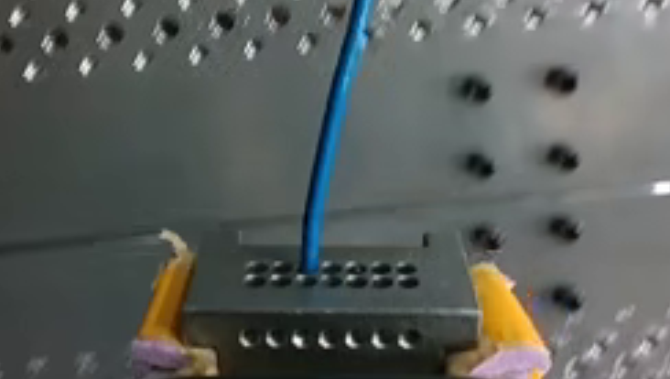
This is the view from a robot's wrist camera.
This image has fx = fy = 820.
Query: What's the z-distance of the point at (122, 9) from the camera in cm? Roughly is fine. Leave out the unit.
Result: 29
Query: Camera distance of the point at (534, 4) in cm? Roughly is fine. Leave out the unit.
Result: 29
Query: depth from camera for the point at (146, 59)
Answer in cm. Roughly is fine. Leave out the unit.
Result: 29
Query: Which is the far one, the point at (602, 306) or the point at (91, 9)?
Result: point at (602, 306)
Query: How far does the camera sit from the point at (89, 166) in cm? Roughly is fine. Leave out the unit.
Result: 31
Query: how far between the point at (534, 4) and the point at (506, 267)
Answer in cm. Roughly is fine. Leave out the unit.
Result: 10
